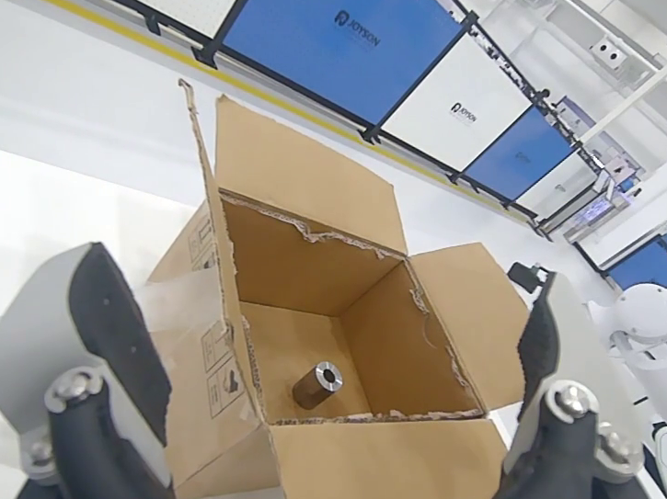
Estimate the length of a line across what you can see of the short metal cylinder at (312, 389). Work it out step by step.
Real size ~ 6.4 cm
Edges: (297, 403), (336, 369)
Size in pixels = sqrt((336 - 297)**2 + (403 - 369)**2) = 52 px
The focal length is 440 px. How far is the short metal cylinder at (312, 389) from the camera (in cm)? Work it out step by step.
Depth = focal length * real size / size in pixels = 440 * 6.4 / 52 = 54.2 cm
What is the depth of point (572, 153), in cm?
457.7
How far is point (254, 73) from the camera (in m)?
2.779
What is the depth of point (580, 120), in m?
5.579
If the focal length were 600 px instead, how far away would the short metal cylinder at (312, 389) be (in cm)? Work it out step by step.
Depth = focal length * real size / size in pixels = 600 * 6.4 / 52 = 73.8 cm
